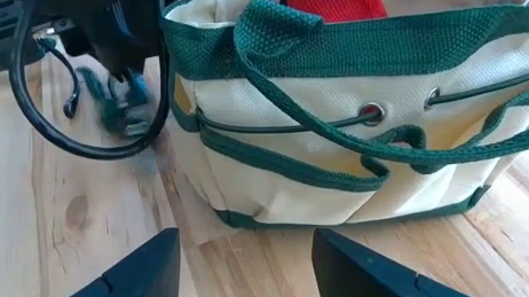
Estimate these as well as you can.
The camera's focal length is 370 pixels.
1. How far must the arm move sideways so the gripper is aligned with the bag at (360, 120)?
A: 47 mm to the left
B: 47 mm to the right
B
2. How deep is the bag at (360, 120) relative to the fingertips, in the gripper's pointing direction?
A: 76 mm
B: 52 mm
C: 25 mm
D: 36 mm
B
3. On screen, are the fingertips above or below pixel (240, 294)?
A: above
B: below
A
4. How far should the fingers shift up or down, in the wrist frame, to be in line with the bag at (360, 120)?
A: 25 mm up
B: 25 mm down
A
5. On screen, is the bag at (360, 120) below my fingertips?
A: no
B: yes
A
